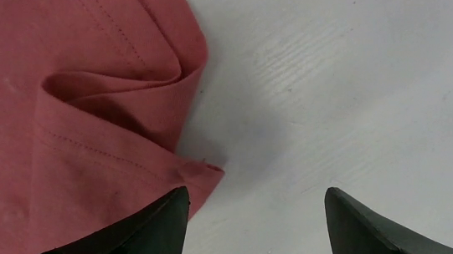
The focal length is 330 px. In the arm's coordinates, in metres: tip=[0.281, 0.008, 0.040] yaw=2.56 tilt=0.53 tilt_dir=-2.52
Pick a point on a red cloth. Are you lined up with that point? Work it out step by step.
Red cloth: at (95, 47)
Going straight down, the gripper lands at: (244, 166)
Offset right in the image ≈ -0.064 m
Offset up in the image ≈ 0.063 m
Image right, in the arm's axes = (cos(yaw), sin(yaw)) = (cos(2.56), sin(2.56)) = (-0.836, 0.549)
Image up, in the arm's axes = (-sin(yaw), cos(yaw)) = (-0.549, -0.836)
Move = offset right × image right + offset up × image up = -0.064 × (-0.836, 0.549) + 0.063 × (-0.549, -0.836) = (0.019, -0.088) m
Target = tip + move = (0.281, 0.008) + (0.019, -0.088) = (0.300, -0.080) m
Distance to move = √(0.019² + (-0.088)²) = 0.090 m
Lined up (within 0.02 m)? 0.090 ≥ 0.02, so no
